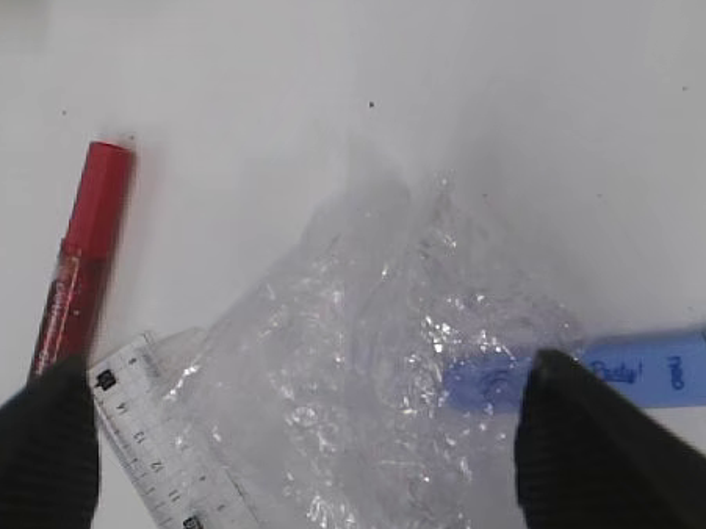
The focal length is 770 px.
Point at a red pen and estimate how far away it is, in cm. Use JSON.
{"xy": [80, 268], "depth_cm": 22.0}
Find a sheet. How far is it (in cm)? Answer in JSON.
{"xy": [384, 384], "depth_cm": 21.8}
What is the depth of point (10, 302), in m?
0.238
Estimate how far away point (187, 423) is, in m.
0.228
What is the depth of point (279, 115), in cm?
21.7
